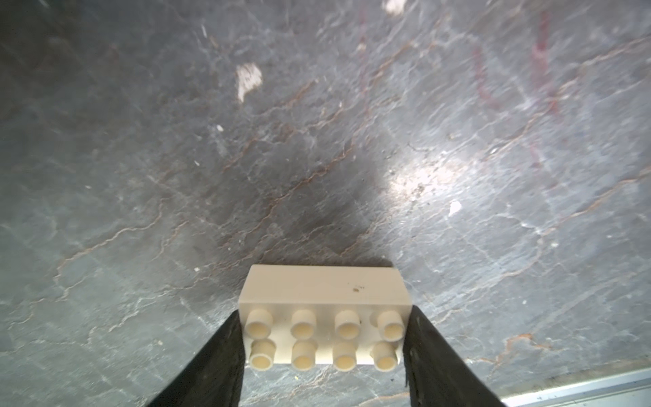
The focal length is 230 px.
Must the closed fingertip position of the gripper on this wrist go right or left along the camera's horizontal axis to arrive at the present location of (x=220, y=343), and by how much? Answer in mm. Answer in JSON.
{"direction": "left", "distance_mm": 33}

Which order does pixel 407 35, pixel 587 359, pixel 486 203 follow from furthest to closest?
pixel 587 359, pixel 486 203, pixel 407 35

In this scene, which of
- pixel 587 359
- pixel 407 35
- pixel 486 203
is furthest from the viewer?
pixel 587 359

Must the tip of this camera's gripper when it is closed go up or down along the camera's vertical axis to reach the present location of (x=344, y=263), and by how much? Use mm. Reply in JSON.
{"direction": "up", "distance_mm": 22}

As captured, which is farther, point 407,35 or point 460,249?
point 460,249

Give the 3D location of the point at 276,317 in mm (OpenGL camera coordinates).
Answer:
(-18, -43, -85)

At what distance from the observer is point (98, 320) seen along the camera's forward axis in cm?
11.2

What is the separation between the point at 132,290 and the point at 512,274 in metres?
0.18

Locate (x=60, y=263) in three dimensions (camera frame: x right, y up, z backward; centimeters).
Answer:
(-11.7, -2.9, -10.0)

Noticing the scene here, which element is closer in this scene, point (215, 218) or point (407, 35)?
point (407, 35)

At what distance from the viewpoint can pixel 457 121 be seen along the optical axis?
0.08 meters

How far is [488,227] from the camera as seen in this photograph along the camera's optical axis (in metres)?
0.10

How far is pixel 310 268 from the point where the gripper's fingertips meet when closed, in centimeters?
2.2

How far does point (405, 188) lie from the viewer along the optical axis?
0.293ft

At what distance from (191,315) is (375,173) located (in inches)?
4.25

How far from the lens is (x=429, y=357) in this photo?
0.07 m

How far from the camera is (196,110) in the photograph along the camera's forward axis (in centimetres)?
7.8

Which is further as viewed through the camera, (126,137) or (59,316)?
(59,316)

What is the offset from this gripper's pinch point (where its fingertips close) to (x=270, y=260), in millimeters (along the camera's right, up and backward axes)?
(-24, 23, -5)

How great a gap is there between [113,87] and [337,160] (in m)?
0.08

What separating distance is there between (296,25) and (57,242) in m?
0.13

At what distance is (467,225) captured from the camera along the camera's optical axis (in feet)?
0.31

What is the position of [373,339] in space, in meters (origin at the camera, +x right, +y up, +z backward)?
(0.019, -0.053, -0.088)

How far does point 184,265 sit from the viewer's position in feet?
0.33

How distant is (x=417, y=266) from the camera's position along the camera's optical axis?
10.3 centimetres

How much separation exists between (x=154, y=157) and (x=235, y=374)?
79 millimetres

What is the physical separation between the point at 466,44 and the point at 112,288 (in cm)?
17.0
